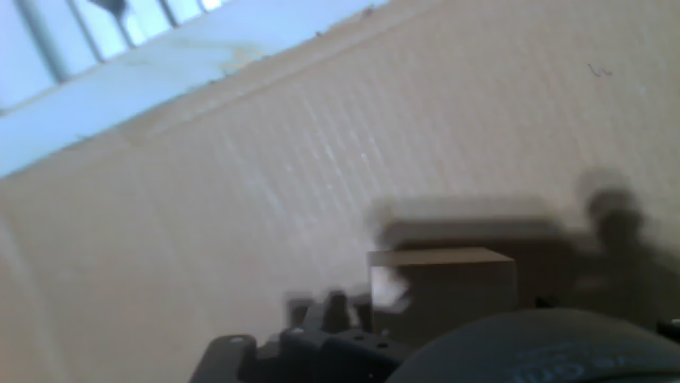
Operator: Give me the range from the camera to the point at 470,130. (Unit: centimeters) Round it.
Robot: 25 cm or so.
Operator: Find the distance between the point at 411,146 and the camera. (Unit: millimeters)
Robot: About 255 mm from the camera.
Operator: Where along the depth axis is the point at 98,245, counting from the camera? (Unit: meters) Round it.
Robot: That's 0.26 m.
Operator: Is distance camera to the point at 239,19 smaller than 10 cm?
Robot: No
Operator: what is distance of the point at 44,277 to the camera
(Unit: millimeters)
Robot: The camera is 260 mm from the point at 44,277.
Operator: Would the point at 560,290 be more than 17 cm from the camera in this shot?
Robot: Yes
